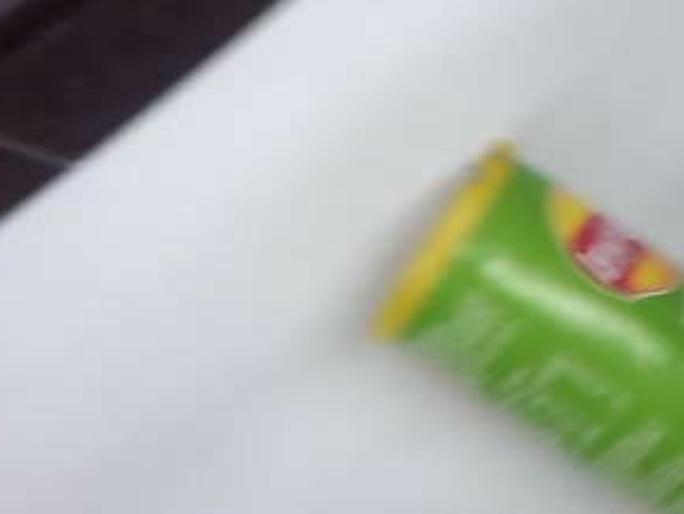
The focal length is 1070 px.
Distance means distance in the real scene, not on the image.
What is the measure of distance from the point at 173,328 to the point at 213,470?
45 millimetres

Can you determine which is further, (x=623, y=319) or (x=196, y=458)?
(x=196, y=458)

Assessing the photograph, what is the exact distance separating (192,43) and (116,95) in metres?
0.085

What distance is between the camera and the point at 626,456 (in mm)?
278

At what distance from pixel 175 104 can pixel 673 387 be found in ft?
0.573

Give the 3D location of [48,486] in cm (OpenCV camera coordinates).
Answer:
(-8.7, 6.8, 33.6)

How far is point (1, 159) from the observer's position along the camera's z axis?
101.7 centimetres

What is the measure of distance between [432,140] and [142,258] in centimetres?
9.8

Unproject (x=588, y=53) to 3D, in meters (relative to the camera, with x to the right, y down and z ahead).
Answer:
(0.080, -0.067, 0.340)

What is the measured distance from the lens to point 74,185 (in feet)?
1.117

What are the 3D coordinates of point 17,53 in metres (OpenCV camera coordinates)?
(-0.296, -0.189, 1.009)

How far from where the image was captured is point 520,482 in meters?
0.332

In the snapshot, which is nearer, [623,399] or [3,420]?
[623,399]

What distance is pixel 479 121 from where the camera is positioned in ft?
1.113

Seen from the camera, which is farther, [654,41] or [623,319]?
[654,41]

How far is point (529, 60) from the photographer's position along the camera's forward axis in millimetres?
340

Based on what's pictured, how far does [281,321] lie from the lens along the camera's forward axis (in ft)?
1.105

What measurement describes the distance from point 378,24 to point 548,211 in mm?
101

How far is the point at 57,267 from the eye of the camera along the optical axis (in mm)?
339

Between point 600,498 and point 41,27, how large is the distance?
81.9cm

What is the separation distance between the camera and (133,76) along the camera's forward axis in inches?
40.02
